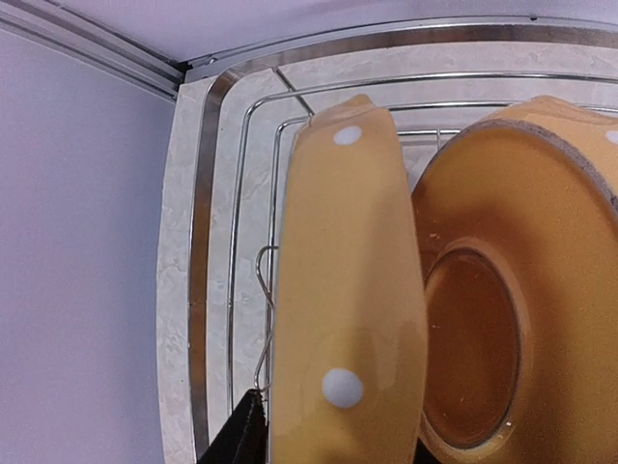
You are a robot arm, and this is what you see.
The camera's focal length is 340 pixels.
The range from the camera to pixel (381, 36) is 138 mm.
The z-distance from the camera to pixel (434, 230) is 141 mm.
Looking through the camera, pixel (552, 404) is about 64 mm away.
Checking pixel (98, 243) against pixel (586, 128), the one with less depth is pixel (586, 128).
The depth of pixel (93, 173) is 296 mm.
The distance from the camera to pixel (139, 340) is 353 mm.
The 3D distance between pixel (552, 404) and pixel (98, 243) comes to 372 mm.
